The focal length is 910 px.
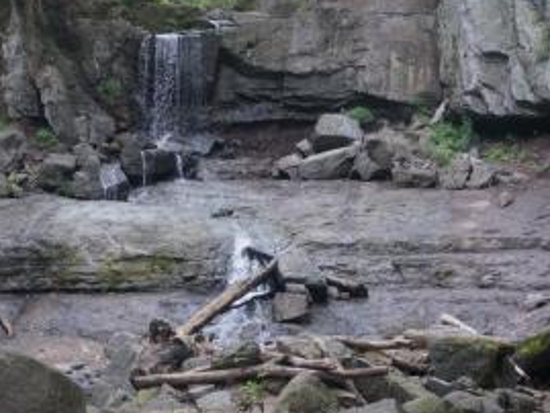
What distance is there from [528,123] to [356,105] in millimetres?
4571

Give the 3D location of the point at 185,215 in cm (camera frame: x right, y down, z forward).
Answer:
(-160, 16, 1611)

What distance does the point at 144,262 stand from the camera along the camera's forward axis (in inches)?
582

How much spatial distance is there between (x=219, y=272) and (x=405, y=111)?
9.82m

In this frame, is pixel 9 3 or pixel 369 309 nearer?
pixel 369 309

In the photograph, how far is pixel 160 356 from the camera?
37.4ft

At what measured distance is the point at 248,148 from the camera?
78.3ft

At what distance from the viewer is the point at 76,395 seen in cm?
792

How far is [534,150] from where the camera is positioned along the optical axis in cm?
2040

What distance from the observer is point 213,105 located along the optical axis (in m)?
24.1

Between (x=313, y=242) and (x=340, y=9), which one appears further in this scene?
(x=340, y=9)

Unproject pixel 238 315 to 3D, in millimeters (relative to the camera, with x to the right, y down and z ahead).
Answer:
(-559, 1642, 13741)

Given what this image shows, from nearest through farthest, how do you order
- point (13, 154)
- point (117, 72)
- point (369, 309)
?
point (369, 309)
point (13, 154)
point (117, 72)

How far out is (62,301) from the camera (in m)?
14.4

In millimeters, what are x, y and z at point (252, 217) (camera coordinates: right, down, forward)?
(-427, 207, 17035)

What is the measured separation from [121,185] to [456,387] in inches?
442

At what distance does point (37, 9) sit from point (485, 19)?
1063cm

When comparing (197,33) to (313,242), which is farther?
(197,33)

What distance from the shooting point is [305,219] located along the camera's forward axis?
16879 millimetres

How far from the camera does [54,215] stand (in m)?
15.6

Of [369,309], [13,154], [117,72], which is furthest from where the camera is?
[117,72]

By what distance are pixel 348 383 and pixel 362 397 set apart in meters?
0.28

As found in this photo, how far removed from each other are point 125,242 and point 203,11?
11466 mm
